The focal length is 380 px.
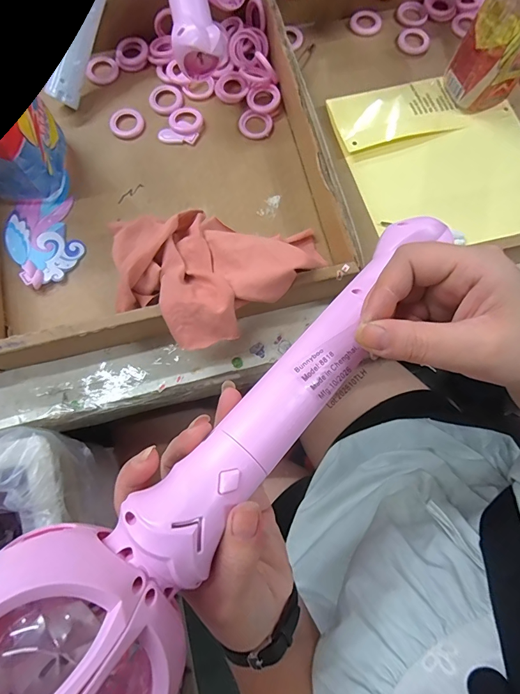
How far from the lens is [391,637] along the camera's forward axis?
22.1cm

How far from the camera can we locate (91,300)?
14.95 inches

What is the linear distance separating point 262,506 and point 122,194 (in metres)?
0.35

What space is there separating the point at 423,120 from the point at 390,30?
13.9 centimetres

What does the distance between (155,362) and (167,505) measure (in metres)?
0.22

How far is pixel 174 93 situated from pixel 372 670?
547 mm

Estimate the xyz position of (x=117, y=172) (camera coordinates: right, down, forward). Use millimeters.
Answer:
(-156, -191, 421)

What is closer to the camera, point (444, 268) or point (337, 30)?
point (444, 268)

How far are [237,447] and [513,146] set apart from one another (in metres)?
0.47

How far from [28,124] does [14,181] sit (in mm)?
57

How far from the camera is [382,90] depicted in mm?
437

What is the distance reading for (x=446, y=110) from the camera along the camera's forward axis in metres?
0.44

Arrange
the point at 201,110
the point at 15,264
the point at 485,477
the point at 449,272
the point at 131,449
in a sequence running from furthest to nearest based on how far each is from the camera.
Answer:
1. the point at 131,449
2. the point at 201,110
3. the point at 15,264
4. the point at 485,477
5. the point at 449,272

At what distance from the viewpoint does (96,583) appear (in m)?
0.14

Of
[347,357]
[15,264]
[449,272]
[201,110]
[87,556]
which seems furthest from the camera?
[201,110]

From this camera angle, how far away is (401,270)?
19.2cm

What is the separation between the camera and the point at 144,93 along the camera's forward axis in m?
0.44

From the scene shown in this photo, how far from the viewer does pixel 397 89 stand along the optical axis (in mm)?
441

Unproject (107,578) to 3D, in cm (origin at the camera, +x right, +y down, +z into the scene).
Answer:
(-5.9, 9.0, 15.0)

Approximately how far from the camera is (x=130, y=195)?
41.3 cm

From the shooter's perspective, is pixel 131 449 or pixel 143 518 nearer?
pixel 143 518

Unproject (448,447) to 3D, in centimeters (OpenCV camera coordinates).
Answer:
(19.2, 10.2, 39.2)

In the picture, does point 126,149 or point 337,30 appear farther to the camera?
point 337,30
